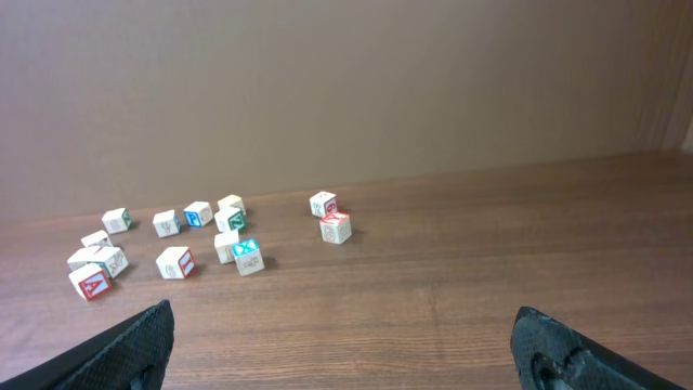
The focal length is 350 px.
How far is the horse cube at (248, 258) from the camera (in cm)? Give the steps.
True size ≈ 4.0 cm
Edge pixels: (243, 241), (253, 272)
Apparent size = √((253 − 243)² + (272 − 241)²) = 33 px
Distance = focal length × true size / apparent size = 350 × 4.0 / 33 = 42.4 cm
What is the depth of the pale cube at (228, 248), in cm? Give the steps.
True size ≈ 3.7 cm
Edge pixels: (225, 233), (231, 261)
Apparent size = √((231 − 225)² + (261 − 233)²) = 29 px
Distance = focal length × true size / apparent size = 350 × 3.7 / 29 = 44.7 cm
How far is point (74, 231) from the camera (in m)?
0.62
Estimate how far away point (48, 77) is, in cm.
56.6
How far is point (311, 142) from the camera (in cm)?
60.7
